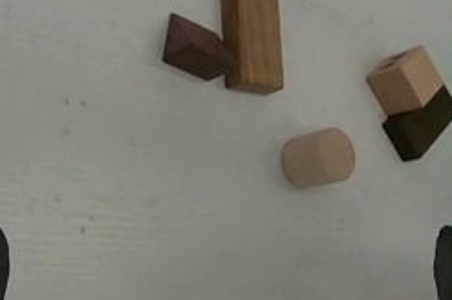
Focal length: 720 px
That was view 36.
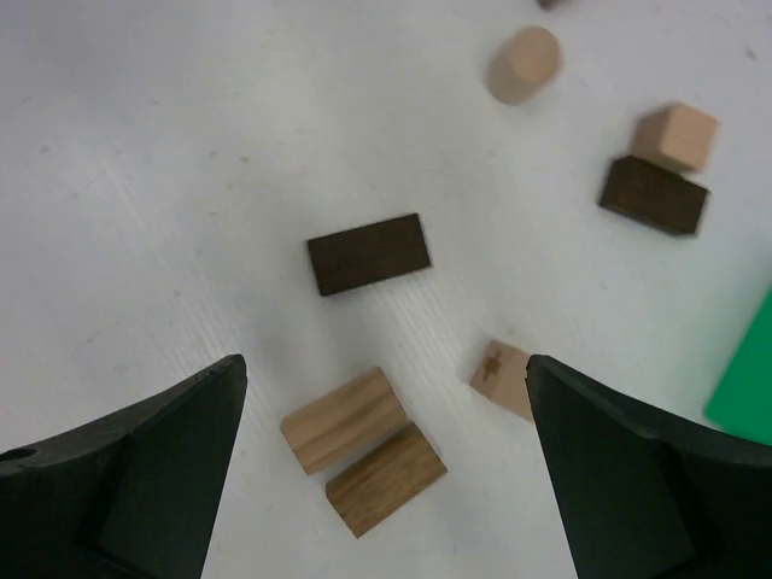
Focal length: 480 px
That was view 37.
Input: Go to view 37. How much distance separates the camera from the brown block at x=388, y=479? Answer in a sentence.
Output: The depth of the brown block at x=388, y=479 is 24.4 centimetres.
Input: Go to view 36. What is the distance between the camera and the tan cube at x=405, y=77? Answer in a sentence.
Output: From the lens, the tan cube at x=405, y=77 is about 43.0 centimetres away.
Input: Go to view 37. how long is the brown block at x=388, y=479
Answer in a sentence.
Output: The length of the brown block at x=388, y=479 is about 5.8 centimetres.
